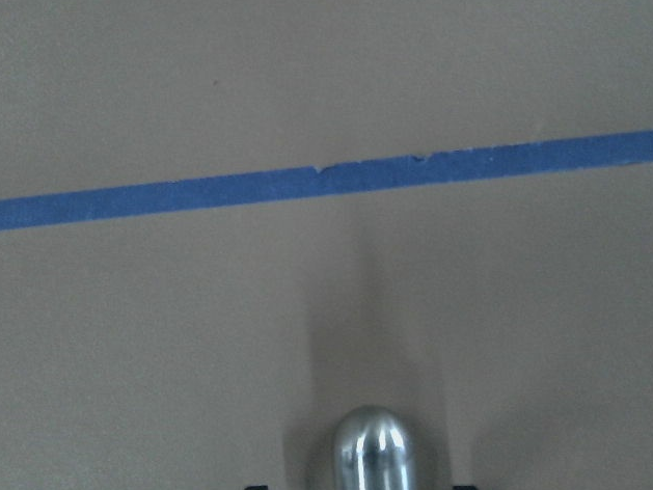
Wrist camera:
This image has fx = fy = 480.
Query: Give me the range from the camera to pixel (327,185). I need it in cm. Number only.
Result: 15
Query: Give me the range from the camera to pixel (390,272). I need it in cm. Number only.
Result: 15
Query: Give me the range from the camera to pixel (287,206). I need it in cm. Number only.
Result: 15
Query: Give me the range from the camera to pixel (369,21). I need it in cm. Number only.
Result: 15
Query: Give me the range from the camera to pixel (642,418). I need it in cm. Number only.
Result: 16
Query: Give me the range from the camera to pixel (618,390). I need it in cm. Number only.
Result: 16
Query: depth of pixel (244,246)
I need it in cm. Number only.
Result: 16
